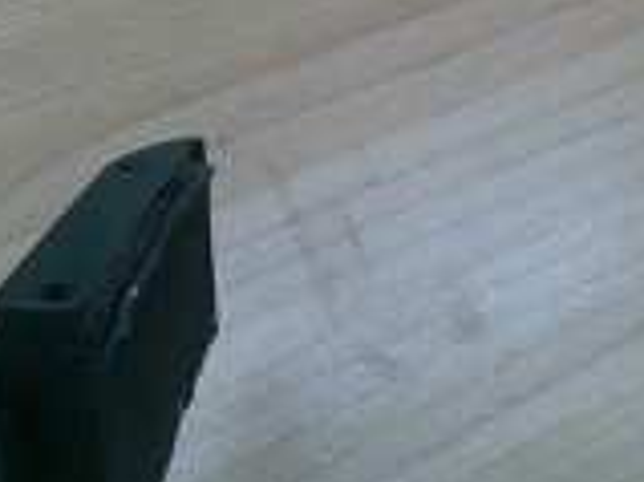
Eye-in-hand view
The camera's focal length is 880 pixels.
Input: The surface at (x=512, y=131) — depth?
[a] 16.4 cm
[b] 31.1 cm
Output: a
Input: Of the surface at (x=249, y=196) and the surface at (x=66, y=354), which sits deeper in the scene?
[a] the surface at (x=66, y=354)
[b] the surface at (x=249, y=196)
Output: b
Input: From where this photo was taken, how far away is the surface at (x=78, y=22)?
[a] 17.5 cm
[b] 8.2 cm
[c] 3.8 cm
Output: a
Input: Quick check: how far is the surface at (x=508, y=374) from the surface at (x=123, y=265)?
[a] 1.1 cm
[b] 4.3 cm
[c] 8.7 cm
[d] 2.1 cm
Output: c
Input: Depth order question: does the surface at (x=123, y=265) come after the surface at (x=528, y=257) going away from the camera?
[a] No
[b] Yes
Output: a
